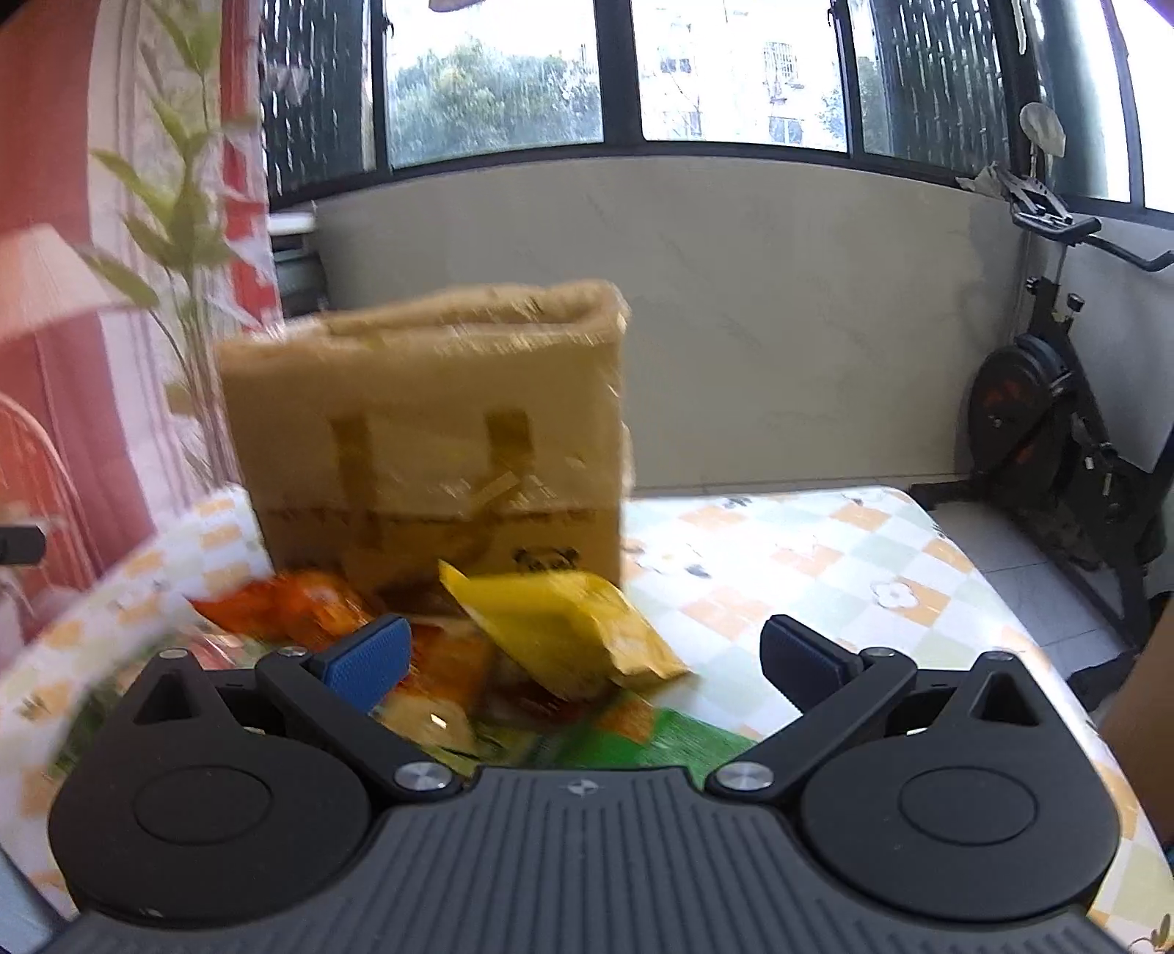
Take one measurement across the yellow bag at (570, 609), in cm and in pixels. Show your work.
True size ≈ 6.9 cm
Edge pixels: (518, 662), (602, 578)
Apparent size = √((602 − 518)² + (662 − 578)²) = 119 px
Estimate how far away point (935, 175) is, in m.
1.285
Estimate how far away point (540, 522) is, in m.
0.368
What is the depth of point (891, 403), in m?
1.526
